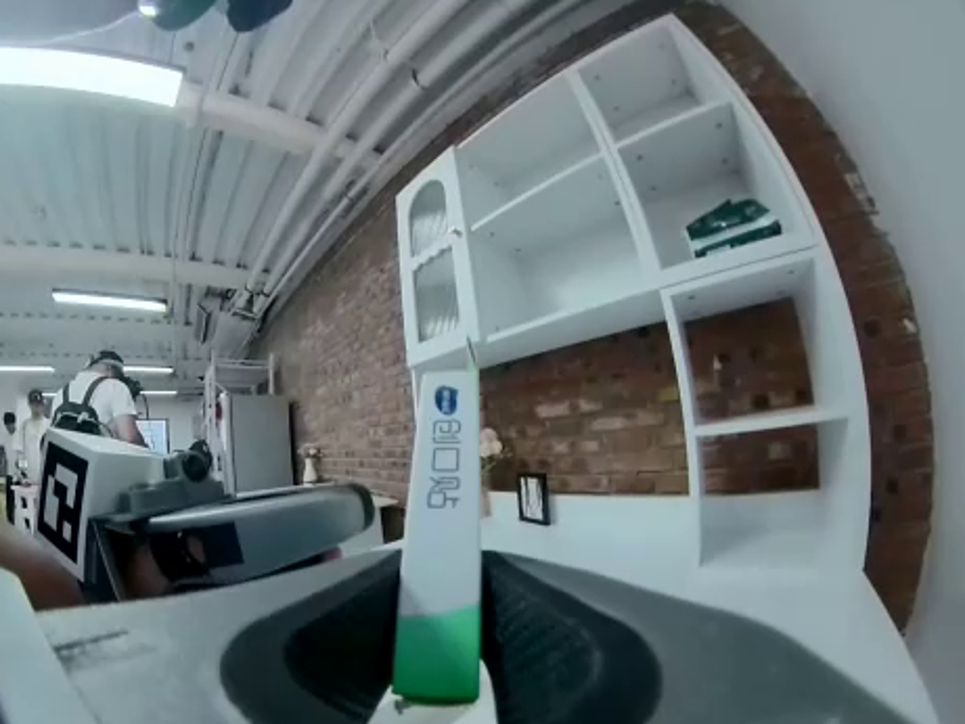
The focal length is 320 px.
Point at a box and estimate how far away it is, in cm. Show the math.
Location: (440, 528)
Edge pixels: (405, 526), (480, 526)
Span in the image = 480 - 405 = 75 px
Actual span: about 2.4 cm
Distance from the camera = focal length * actual span / span in the image = 320 * 2.4 / 75 = 10.2 cm
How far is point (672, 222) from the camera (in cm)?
65.5
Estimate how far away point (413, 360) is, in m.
0.98
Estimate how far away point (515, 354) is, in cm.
96.0
